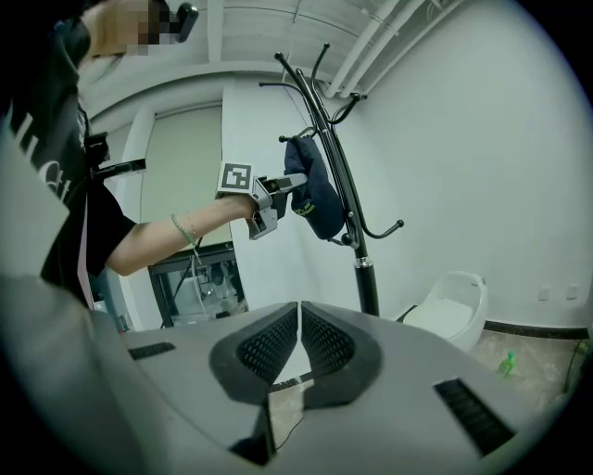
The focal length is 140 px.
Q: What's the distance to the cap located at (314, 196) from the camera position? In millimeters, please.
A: 323
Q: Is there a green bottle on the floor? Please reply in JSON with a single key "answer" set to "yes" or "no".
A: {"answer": "yes"}
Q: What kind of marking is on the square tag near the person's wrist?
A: It has a black-and-white blocky pattern, like a printed square marker code.
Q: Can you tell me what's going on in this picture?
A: A person wearing a gripper device on their hand is holding a dark blue cap at a black coat stand in a white-walled room.
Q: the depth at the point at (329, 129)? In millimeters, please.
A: 337
